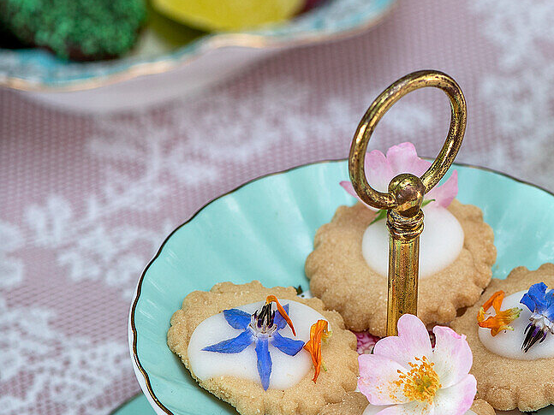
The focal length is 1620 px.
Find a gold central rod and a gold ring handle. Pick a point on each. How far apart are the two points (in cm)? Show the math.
Gold central rod: pixel (401, 278), depth ≈ 51.9 cm
Gold ring handle: pixel (379, 113), depth ≈ 47.4 cm
Offset across the image ≈ 4.5 cm
Depth offset = 51.9 - 47.4 = 4.5 cm
Total distance = √(offset across the image² + depth offset²) = √(4.5² + 4.5²) = 6.4 cm
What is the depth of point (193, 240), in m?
0.58
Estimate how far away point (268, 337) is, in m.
0.54
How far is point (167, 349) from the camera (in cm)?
54.0
